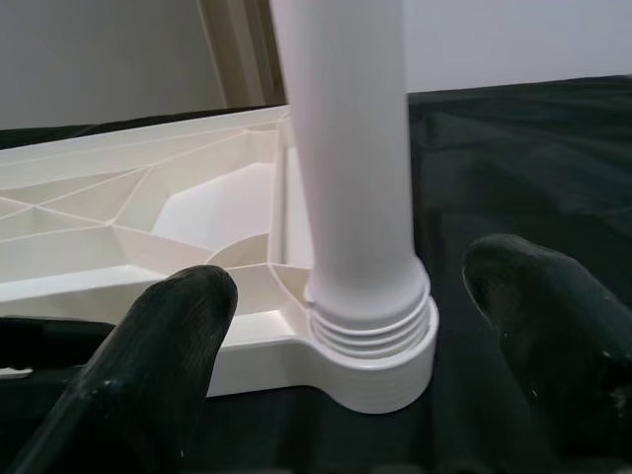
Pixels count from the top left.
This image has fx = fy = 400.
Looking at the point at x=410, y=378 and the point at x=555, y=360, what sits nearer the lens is the point at x=555, y=360.
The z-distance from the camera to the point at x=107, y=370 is 2.4 inches.
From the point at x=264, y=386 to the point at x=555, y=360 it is 5.7 inches.
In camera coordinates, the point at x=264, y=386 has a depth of 7.4 inches.
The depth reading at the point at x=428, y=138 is 18.3 inches.
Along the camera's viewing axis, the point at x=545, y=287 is 2.8 inches out.
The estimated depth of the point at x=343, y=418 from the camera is 6.8 inches.
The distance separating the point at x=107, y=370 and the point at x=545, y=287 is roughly 3.0 inches.
